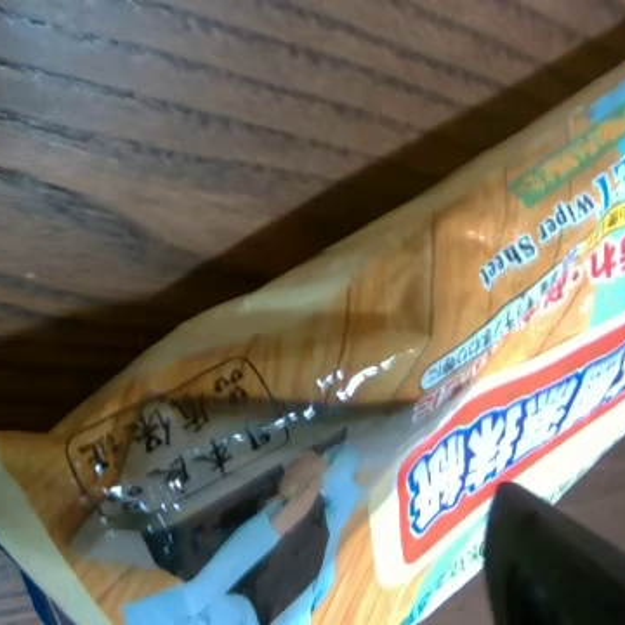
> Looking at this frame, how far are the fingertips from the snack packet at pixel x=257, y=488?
Approx. 0.6 inches.
